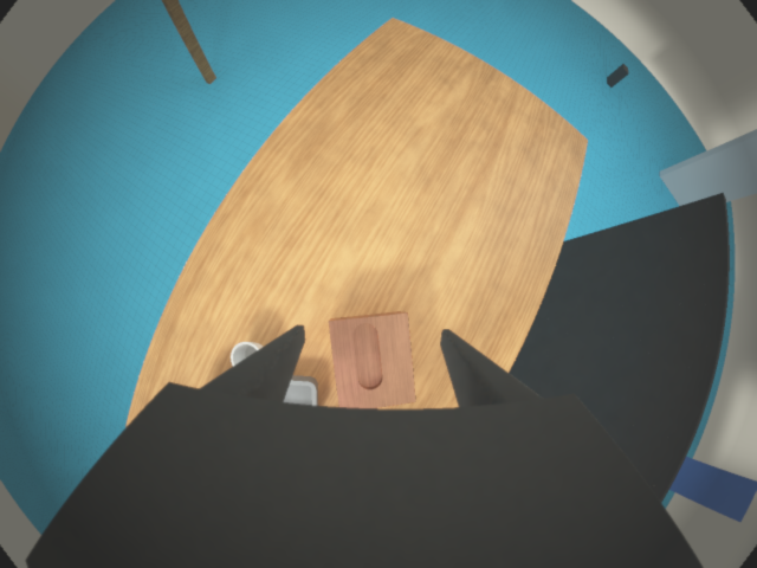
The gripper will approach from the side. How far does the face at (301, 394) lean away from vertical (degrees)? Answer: 90°
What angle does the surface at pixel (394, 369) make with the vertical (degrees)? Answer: 90°
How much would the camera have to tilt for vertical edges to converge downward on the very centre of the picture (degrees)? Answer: 7°
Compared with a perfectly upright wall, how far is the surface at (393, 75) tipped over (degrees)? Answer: 90°
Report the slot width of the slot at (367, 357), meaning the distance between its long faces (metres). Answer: 0.030 metres
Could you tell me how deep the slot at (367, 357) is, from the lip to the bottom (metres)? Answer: 0.012 metres
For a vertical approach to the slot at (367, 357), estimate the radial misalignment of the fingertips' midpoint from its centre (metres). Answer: 0.051 metres
